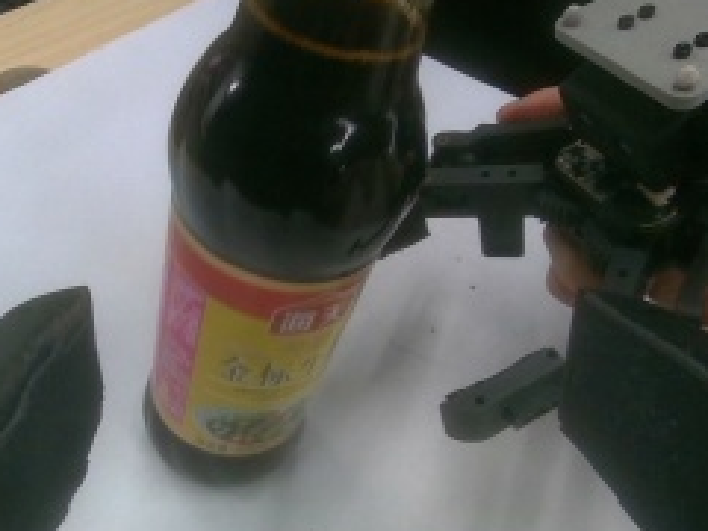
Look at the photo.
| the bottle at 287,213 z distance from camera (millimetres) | 144 |
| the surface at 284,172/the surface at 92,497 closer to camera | surface at 284,172 |
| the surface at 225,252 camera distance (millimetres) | 154 |
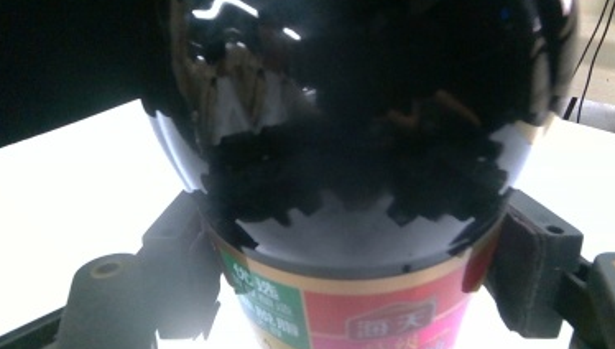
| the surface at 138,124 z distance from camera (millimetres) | 385 |
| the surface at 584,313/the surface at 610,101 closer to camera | surface at 584,313 |
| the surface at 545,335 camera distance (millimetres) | 73 |
